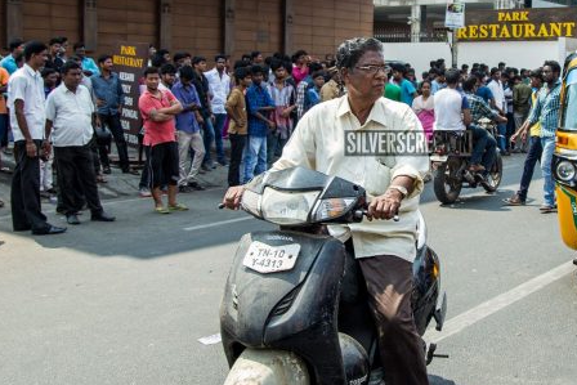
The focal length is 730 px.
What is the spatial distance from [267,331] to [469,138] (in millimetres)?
8067

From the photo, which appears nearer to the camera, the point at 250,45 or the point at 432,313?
the point at 432,313

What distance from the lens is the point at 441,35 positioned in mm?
39882

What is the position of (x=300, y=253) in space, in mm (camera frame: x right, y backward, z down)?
(55, -2954, 238)

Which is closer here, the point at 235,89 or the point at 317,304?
the point at 317,304

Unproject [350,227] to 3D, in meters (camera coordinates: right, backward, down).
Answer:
(0.30, -3.45, 0.16)

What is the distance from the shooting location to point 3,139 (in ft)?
37.3

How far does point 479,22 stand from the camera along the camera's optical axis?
24983 mm

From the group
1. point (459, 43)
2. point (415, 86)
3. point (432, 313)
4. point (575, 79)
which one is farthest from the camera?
point (459, 43)

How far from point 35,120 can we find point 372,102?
6.13m

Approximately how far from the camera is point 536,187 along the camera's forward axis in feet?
36.9

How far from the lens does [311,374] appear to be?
9.88 feet

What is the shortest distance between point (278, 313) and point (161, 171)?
7.19 meters

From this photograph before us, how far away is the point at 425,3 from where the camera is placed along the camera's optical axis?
44705mm

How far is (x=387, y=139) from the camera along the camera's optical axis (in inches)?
138

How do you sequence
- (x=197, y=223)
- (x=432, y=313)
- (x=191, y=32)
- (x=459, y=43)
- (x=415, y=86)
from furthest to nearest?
(x=459, y=43)
(x=191, y=32)
(x=415, y=86)
(x=197, y=223)
(x=432, y=313)

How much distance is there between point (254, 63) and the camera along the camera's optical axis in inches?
486

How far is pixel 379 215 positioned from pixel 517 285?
10.9ft

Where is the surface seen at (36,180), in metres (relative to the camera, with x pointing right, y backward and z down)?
(-2.75, -8.52, -0.15)

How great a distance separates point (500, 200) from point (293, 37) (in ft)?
40.8

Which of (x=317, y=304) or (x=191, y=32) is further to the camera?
(x=191, y=32)

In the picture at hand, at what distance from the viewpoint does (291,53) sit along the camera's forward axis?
21129 mm

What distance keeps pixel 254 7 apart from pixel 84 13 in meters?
5.14
